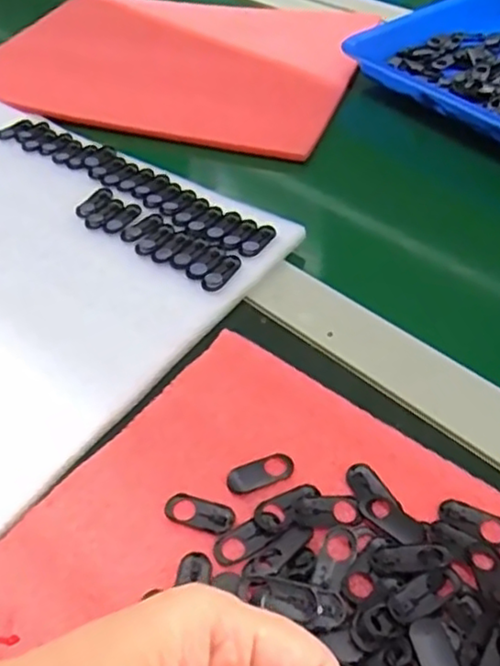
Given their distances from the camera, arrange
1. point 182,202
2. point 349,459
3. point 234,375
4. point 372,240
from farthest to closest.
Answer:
point 372,240
point 182,202
point 234,375
point 349,459

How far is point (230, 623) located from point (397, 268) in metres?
0.719

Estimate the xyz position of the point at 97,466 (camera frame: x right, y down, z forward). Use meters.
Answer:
(-0.074, 0.064, 0.328)

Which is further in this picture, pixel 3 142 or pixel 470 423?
pixel 3 142

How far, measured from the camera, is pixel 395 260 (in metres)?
0.861

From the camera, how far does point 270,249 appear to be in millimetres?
421

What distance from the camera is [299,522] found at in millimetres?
296

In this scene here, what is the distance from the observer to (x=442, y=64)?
1.940 feet

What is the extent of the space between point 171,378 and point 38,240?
0.150 metres

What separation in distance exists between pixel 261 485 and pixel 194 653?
122 mm

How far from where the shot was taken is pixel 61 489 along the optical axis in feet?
1.051

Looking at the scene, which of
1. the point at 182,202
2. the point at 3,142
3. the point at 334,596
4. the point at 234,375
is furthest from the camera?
the point at 3,142

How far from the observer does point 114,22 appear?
691 millimetres

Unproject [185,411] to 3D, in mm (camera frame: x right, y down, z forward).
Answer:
(-33, 40, 346)

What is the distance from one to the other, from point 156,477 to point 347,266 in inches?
23.46

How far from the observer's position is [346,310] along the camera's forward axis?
390 millimetres

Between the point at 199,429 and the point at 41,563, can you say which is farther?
the point at 199,429

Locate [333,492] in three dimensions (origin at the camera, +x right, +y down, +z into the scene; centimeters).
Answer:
(3.8, 7.2, 30.8)

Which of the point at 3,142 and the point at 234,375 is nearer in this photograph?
the point at 234,375

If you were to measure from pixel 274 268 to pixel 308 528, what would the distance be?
174mm

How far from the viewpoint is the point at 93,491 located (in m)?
0.319

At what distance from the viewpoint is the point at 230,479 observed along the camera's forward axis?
315 mm

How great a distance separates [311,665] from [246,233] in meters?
0.280
